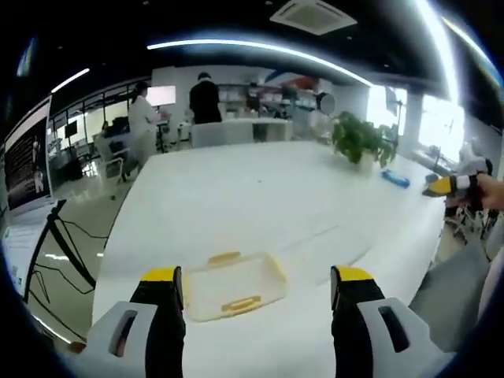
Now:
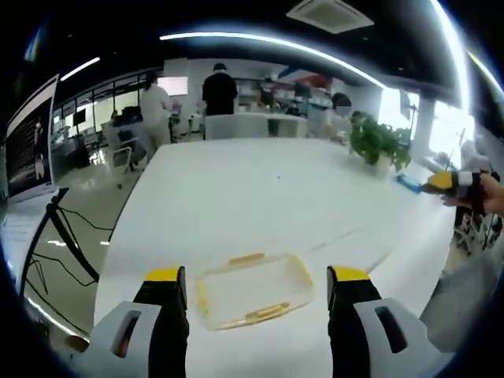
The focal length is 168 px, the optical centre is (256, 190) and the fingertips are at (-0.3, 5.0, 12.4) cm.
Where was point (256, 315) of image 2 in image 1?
[230, 307]
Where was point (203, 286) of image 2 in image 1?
[186, 283]
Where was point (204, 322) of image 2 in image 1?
[187, 315]
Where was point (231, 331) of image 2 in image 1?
[211, 323]
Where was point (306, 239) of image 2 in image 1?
[283, 237]
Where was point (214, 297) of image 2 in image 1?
[196, 292]
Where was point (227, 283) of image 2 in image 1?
[208, 279]
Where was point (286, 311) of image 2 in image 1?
[259, 305]
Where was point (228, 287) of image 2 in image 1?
[208, 283]
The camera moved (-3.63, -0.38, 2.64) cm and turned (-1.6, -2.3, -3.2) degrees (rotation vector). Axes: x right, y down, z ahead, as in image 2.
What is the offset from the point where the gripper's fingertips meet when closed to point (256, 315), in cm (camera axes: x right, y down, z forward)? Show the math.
In image 1: (230, 307)
Lens distortion: too large to triangulate
Depth ≈ 17.0 cm
Right of the camera ≈ -0.1 cm
Down from the camera ≈ 15.9 cm
Offset = (right, down, depth) − fingertips = (-0.1, 15.9, 17.0) − (-0.3, 5.0, 12.4) = (0.2, 10.9, 4.6) cm
Would the fingertips close on that exact spot? no
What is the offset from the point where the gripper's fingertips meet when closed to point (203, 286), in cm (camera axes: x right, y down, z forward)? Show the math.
In image 1: (186, 283)
Lens distortion: too large to triangulate
Depth ≈ 22.6 cm
Right of the camera ≈ -8.6 cm
Down from the camera ≈ 15.3 cm
Offset = (right, down, depth) − fingertips = (-8.6, 15.3, 22.6) − (-0.3, 5.0, 12.4) = (-8.3, 10.3, 10.2) cm
Would the fingertips close on that exact spot? no
